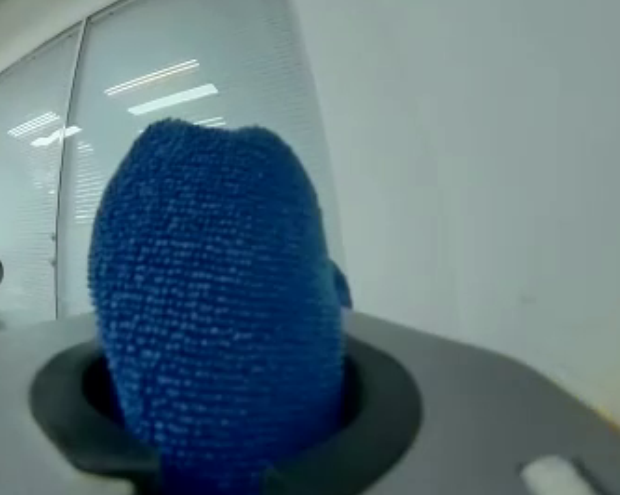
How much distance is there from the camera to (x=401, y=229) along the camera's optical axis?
73.9 centimetres

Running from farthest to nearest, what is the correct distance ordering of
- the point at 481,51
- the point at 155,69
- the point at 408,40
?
1. the point at 155,69
2. the point at 408,40
3. the point at 481,51

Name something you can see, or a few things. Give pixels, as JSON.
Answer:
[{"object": "blue cloth", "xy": [213, 315]}]

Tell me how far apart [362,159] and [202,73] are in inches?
24.62

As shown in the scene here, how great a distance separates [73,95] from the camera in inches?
33.28

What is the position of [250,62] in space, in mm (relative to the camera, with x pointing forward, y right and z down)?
(777, -174, -604)

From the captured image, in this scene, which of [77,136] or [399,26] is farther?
[77,136]

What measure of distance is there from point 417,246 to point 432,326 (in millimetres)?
202

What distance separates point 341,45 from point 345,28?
0.068m

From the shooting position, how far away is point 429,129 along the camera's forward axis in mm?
661

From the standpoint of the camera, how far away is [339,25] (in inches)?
28.33

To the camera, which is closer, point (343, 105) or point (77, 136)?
point (343, 105)

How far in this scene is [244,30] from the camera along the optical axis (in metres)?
0.772

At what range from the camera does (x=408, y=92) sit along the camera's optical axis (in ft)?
2.309

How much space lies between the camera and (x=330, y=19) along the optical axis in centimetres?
72.1

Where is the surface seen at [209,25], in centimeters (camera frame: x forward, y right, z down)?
(78.2, -34.4, -82.3)

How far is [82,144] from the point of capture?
33.49 inches

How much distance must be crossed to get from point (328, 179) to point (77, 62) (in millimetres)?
1313
